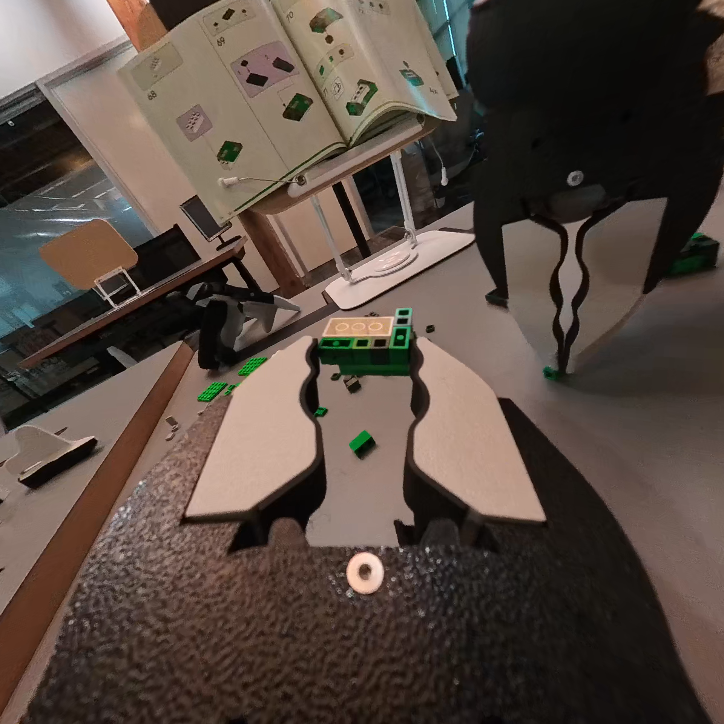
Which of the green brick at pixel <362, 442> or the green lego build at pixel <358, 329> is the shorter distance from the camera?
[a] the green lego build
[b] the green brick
[a]
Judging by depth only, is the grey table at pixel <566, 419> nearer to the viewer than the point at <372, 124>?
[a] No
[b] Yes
[b]
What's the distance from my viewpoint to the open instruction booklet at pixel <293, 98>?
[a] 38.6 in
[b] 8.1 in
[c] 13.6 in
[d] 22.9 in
[c]
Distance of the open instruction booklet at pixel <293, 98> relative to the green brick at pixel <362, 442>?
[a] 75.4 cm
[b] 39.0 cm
[b]
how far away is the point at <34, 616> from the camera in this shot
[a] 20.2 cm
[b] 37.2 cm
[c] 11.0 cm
[a]
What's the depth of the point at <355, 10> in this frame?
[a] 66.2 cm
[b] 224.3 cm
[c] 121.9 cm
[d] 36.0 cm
[d]
